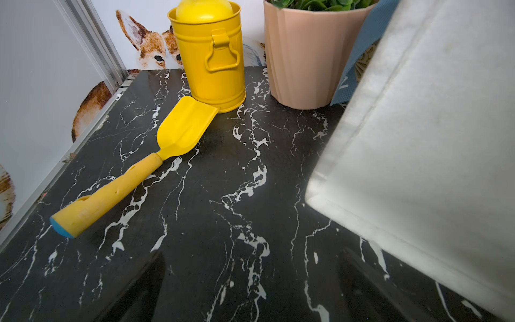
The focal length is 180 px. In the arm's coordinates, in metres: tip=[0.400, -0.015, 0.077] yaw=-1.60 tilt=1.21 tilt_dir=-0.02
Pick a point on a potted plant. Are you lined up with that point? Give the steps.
Potted plant: at (312, 29)
Where the gripper would land if it went straight down: (253, 283)
Offset right in the image ≈ 0.062 m
Offset up in the image ≈ 0.186 m
Image right, in the arm's axes = (cos(yaw), sin(yaw)) = (cos(-1.60), sin(-1.60)) = (-0.029, -1.000)
Image up, in the arm's axes = (-sin(yaw), cos(yaw)) = (1.000, -0.029)
Move = offset right * image right + offset up * image up = 0.062 * (-0.029, -1.000) + 0.186 * (1.000, -0.029) = (0.184, -0.067) m
Target = tip + move = (0.400, -0.015) + (0.184, -0.067) = (0.584, -0.082) m
Length of the move = sqrt(0.184^2 + (-0.067)^2) = 0.196 m
Lined up (within 0.02 m)? 0.196 >= 0.02, so no
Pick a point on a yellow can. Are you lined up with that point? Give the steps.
Yellow can: at (210, 43)
Where the gripper would land if it went straight down: (253, 283)
Offset right in the image ≈ -0.048 m
Offset up in the image ≈ 0.205 m
Image right, in the arm's axes = (cos(yaw), sin(yaw)) = (cos(-1.60), sin(-1.60)) = (-0.029, -1.000)
Image up, in the arm's axes = (-sin(yaw), cos(yaw)) = (1.000, -0.029)
Move = offset right * image right + offset up * image up = -0.048 * (-0.029, -1.000) + 0.205 * (1.000, -0.029) = (0.206, 0.042) m
Target = tip + move = (0.400, -0.015) + (0.206, 0.042) = (0.606, 0.027) m
Length of the move = sqrt(0.206^2 + 0.042^2) = 0.210 m
Lined up (within 0.02 m)? 0.210 >= 0.02, so no
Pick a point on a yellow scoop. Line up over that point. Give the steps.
Yellow scoop: at (185, 124)
Where the gripper would land if it went straight down: (253, 283)
Offset right in the image ≈ -0.089 m
Offset up in the image ≈ 0.162 m
Image right, in the arm's axes = (cos(yaw), sin(yaw)) = (cos(-1.60), sin(-1.60)) = (-0.029, -1.000)
Image up, in the arm's axes = (-sin(yaw), cos(yaw)) = (1.000, -0.029)
Move = offset right * image right + offset up * image up = -0.089 * (-0.029, -1.000) + 0.162 * (1.000, -0.029) = (0.165, 0.084) m
Target = tip + move = (0.400, -0.015) + (0.165, 0.084) = (0.565, 0.069) m
Length of the move = sqrt(0.165^2 + 0.084^2) = 0.185 m
Lined up to begin with (within 0.02 m)? 0.185 >= 0.02, so no
